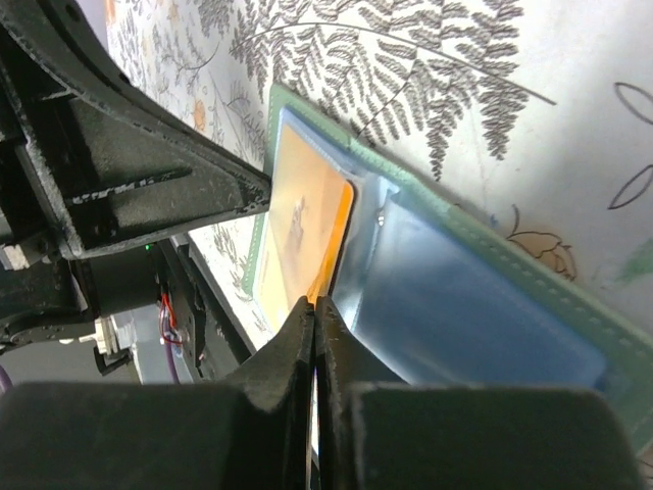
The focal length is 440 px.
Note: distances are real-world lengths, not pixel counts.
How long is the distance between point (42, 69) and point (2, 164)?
1.51 inches

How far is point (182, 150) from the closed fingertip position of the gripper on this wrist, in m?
0.082

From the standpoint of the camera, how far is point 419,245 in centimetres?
11.7

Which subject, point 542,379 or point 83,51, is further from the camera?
point 83,51

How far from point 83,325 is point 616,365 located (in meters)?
0.365

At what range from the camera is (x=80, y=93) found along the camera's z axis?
155 mm

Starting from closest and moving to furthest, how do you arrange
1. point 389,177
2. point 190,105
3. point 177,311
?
point 389,177 → point 190,105 → point 177,311

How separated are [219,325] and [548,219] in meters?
0.257

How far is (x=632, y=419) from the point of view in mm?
82

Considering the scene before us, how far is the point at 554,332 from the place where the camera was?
90 millimetres

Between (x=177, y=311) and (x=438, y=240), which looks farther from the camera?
(x=177, y=311)

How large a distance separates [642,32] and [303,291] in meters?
0.127

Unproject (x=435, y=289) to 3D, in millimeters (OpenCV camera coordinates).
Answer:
(28, 11, 115)

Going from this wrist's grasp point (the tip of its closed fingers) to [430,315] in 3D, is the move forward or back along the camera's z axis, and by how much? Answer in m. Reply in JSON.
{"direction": "back", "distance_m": 0.032}

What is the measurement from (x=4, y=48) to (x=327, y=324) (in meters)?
0.146

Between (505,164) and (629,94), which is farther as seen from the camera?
(505,164)

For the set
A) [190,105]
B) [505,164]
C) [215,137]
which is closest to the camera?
[505,164]

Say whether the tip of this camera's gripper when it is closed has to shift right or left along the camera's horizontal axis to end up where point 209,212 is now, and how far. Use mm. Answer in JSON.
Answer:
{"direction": "left", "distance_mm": 46}

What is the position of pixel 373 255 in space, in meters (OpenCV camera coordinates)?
(0.014, 0.003, 0.133)

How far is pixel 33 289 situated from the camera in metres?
0.314

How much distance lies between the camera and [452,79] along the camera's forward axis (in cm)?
10.6

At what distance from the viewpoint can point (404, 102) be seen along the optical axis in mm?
121

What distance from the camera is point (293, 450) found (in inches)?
2.00

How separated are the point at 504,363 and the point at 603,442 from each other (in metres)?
0.074

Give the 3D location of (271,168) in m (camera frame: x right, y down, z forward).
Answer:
(-0.023, -0.032, 0.186)

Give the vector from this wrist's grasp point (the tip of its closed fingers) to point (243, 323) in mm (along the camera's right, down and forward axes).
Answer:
(-47, 27, 118)

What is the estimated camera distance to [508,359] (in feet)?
0.326
